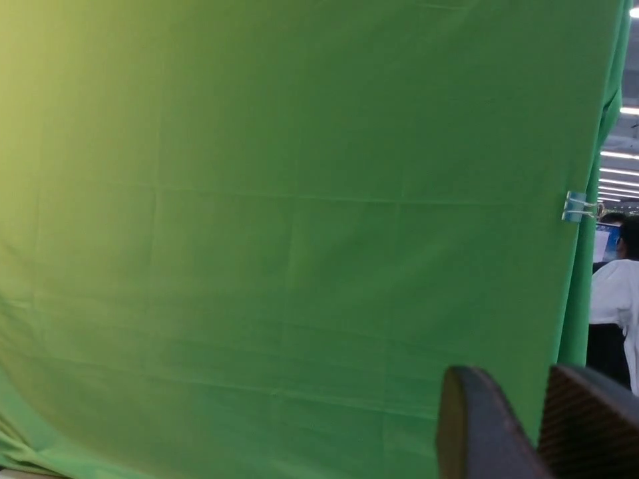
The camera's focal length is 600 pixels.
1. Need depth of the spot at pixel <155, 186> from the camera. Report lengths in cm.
roughly 82.0 centimeters
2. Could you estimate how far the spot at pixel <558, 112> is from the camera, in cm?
roughly 66.7 centimeters
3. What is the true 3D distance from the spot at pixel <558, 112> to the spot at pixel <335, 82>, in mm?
roughly 257 millimeters
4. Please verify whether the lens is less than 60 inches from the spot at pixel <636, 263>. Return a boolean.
false
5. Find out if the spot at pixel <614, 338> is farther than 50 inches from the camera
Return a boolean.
true
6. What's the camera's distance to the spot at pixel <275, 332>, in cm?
roughly 76.9 centimeters
